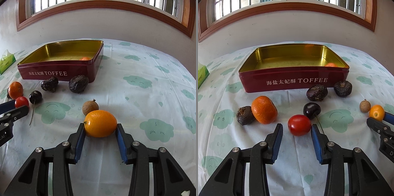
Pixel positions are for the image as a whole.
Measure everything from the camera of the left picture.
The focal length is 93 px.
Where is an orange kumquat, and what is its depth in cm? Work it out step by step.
Location: (100, 123)
Opposite edges: (85, 123), (117, 123)
Apparent size = 117 - 85 = 32 px
Actual size ~ 3.8 cm
Distance = focal length * actual size / apparent size = 93 * 3.8 / 32 = 11.0 cm
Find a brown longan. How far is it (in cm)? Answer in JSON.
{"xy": [90, 107], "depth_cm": 12.9}
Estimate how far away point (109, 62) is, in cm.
25.6
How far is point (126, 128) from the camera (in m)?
0.130
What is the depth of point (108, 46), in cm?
35.9
